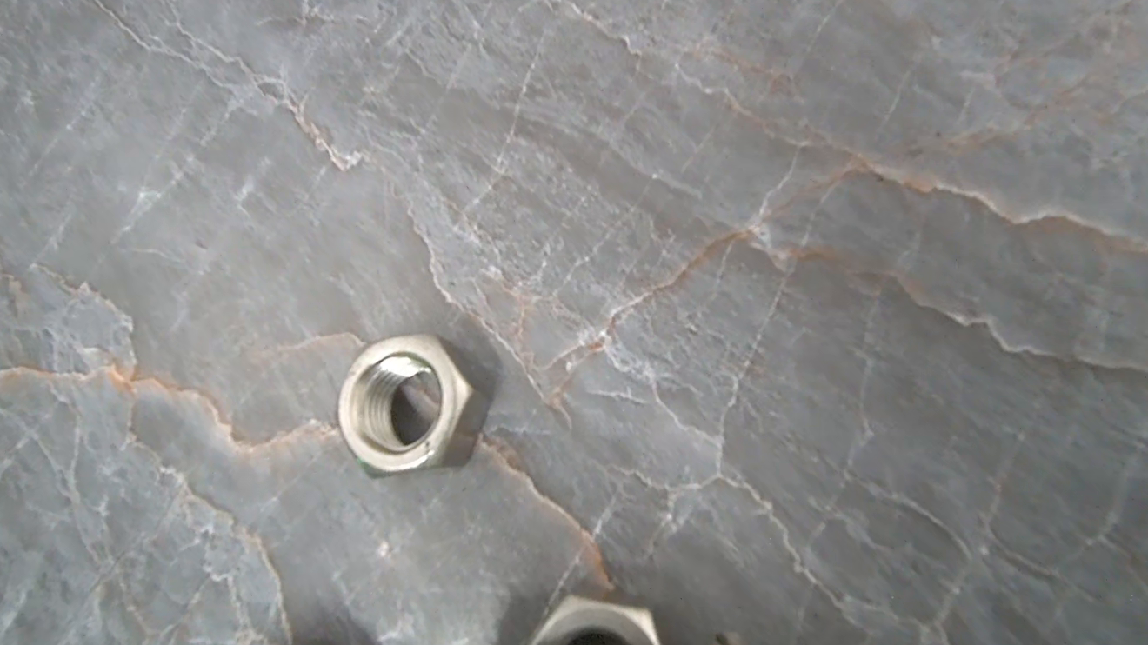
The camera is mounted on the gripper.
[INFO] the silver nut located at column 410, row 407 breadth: 0.026m
